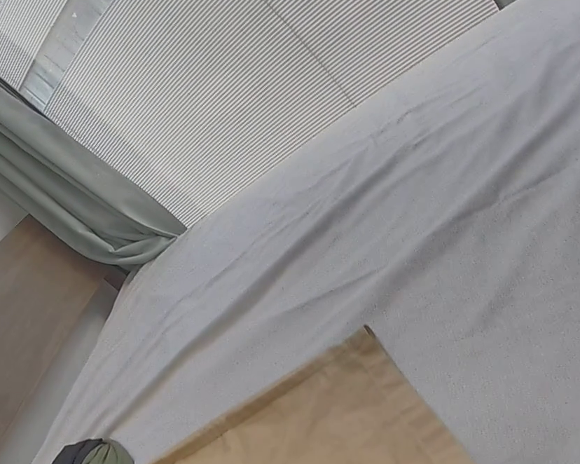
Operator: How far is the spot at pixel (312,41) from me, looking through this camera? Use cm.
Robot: 106.4 cm.
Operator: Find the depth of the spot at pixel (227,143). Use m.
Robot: 1.237 m.
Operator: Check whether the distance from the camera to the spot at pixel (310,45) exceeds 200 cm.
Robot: No.
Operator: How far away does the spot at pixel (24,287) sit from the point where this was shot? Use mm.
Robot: 988 mm.
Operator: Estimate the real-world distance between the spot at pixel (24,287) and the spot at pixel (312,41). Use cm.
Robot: 119.5 cm.
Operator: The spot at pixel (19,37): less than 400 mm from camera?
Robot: No.
